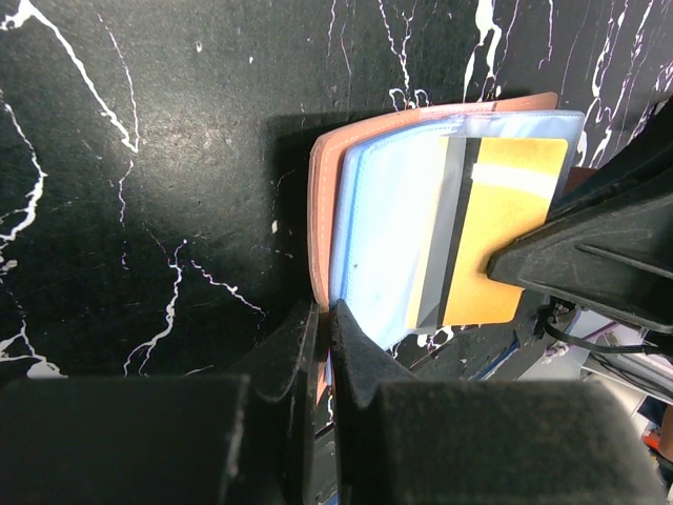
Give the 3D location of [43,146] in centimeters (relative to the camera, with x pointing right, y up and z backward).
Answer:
(-5.5, 2.1, -7.9)

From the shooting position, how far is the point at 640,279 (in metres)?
0.173

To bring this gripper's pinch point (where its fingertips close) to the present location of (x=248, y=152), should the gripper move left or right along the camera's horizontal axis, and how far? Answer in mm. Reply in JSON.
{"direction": "left", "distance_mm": 19}

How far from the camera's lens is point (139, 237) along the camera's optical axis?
0.099 m

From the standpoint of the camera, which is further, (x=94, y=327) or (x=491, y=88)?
(x=491, y=88)

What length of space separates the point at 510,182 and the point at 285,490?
137mm

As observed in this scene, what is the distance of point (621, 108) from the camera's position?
29.3cm

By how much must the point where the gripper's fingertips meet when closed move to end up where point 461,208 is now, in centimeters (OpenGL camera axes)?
(5.3, 3.7, -1.1)

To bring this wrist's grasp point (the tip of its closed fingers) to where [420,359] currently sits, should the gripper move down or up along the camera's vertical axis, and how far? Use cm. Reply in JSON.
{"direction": "down", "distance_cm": 4.1}

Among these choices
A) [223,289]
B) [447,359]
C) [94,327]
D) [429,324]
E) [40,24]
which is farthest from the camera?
[447,359]

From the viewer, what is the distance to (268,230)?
0.124 metres

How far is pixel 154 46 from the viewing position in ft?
0.276

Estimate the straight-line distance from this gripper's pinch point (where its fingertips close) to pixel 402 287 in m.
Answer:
0.035

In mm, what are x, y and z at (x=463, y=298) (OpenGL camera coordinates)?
(59, -19, -182)

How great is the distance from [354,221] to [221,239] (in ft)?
0.134

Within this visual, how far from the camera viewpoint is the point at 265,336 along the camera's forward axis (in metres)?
0.142

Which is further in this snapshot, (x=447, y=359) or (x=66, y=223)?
(x=447, y=359)

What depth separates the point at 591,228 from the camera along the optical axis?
160 mm

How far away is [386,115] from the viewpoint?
0.133 meters

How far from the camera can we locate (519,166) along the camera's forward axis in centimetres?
15.6

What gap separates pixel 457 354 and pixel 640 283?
0.415 ft

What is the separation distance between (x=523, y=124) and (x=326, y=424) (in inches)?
6.15

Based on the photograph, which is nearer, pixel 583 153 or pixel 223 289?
pixel 223 289

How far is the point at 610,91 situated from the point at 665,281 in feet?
0.510

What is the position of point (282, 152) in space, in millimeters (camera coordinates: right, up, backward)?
(-13, 29, -116)

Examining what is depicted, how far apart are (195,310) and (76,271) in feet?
0.113

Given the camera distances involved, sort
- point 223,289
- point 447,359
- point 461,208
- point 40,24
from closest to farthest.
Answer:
point 40,24, point 223,289, point 461,208, point 447,359
